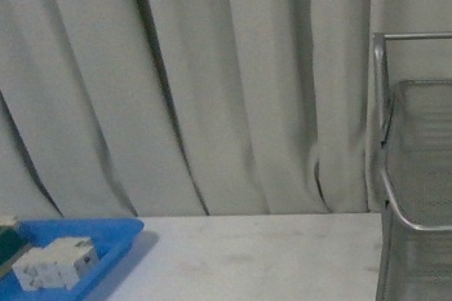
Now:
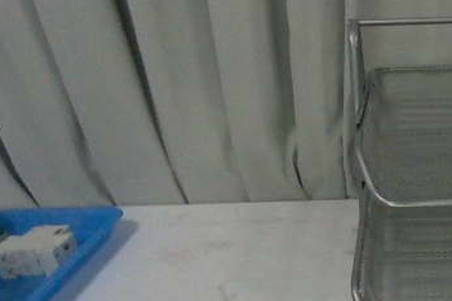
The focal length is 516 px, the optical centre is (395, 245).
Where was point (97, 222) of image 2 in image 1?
[118, 234]
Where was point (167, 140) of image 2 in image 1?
[188, 152]
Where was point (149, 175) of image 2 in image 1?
[170, 186]
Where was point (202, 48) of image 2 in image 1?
[225, 60]
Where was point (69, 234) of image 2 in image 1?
[90, 246]
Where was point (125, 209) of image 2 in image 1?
[147, 221]
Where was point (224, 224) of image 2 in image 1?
[244, 237]
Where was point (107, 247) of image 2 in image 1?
[127, 259]
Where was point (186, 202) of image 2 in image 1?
[206, 213]
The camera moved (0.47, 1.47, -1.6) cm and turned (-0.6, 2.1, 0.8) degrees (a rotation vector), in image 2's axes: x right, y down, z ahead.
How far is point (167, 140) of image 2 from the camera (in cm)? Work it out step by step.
In image 1: (188, 152)
Lens distortion: small
Without the rotation = (188, 152) rotated by (0.6, -2.1, -0.8) degrees = (164, 148)
Parallax in y = 148 - 140 = 8 px, too small to triangulate
Estimated depth ≈ 67.5 cm
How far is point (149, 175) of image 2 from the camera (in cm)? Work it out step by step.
In image 1: (170, 186)
Lens distortion: small
Without the rotation = (170, 186) rotated by (0.6, -2.1, -0.8) degrees = (146, 183)
Parallax in y = 183 - 175 = 8 px, too small to triangulate
Estimated depth ≈ 71.0 cm
